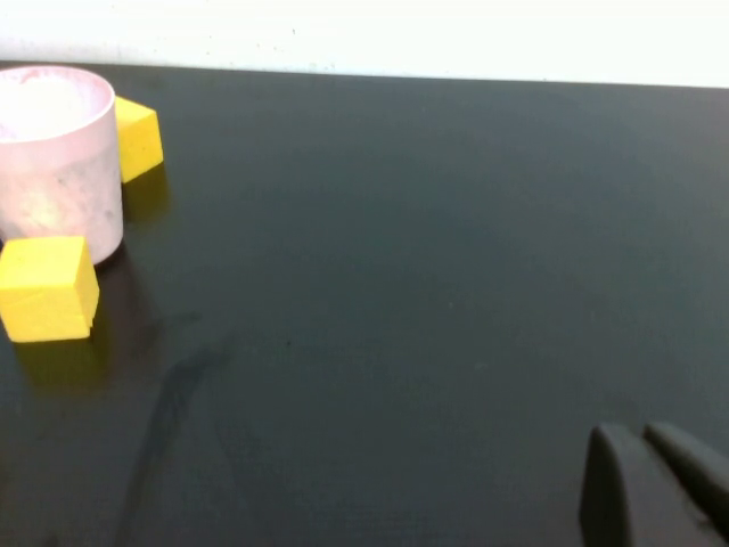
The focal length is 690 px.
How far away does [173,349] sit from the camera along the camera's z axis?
0.35 m

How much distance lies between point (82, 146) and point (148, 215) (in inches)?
3.81

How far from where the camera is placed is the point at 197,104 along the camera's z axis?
556 millimetres

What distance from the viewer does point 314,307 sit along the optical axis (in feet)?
1.24

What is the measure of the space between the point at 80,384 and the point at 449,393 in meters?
0.17

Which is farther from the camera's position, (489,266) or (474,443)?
(489,266)

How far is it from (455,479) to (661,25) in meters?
0.51

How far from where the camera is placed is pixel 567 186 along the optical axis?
49.5cm

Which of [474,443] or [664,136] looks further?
[664,136]

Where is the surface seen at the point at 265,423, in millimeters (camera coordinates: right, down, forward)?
(-41, 65, 313)

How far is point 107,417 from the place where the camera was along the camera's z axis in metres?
0.31

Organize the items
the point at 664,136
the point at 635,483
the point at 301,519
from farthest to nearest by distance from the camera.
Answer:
the point at 664,136, the point at 301,519, the point at 635,483

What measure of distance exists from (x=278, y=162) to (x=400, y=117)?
0.12 metres

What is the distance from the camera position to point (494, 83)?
62.4cm

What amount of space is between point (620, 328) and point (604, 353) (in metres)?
0.03

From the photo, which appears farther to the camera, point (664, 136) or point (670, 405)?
point (664, 136)

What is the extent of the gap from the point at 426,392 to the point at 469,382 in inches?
0.92

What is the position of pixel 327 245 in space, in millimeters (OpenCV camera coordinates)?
(-17, -22, 423)

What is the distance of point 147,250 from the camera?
16.09 inches

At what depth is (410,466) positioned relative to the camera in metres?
0.30

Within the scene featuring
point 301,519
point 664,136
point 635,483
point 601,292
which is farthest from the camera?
point 664,136

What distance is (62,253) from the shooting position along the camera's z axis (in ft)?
1.13

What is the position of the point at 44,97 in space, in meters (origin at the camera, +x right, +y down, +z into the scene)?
(-0.179, -0.106, 0.401)
